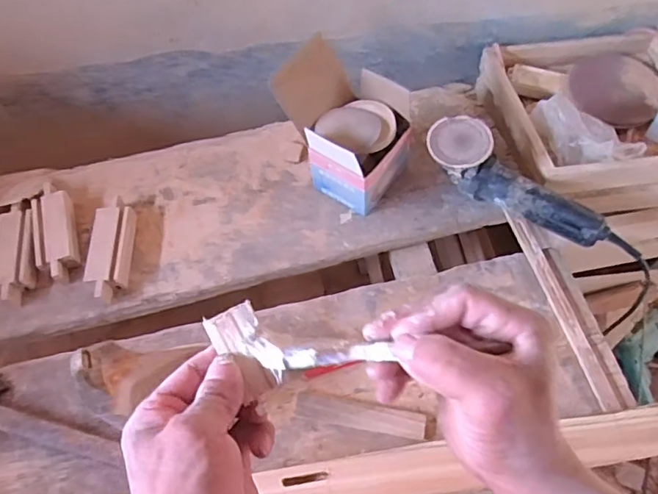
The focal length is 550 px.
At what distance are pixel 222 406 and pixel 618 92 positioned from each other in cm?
100.1

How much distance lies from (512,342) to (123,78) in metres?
1.04

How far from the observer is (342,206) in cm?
89.1

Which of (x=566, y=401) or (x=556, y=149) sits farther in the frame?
(x=556, y=149)

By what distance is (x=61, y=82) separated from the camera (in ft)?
3.81

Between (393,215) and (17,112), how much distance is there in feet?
2.90

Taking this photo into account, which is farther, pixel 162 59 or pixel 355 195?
pixel 162 59

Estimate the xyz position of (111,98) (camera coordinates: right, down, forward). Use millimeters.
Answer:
(-463, -316, 1159)

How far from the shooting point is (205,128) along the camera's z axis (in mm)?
1266

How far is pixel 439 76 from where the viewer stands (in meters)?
1.14

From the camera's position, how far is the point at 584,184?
877 millimetres

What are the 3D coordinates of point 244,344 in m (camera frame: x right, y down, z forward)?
(-0.050, 0.057, 0.321)

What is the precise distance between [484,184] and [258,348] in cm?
61.2

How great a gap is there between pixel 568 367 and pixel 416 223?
0.999 feet

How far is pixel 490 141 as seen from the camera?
814 mm

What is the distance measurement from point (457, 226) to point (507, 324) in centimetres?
59.2

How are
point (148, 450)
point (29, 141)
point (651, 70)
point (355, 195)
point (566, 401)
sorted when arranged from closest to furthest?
point (148, 450)
point (566, 401)
point (355, 195)
point (651, 70)
point (29, 141)

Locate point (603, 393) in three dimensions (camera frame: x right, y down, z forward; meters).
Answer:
(0.367, 0.196, 0.729)

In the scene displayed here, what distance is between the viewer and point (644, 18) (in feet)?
3.41

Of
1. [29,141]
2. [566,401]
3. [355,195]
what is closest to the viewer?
[566,401]

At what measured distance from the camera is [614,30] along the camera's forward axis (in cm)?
105.8

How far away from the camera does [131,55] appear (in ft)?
3.45
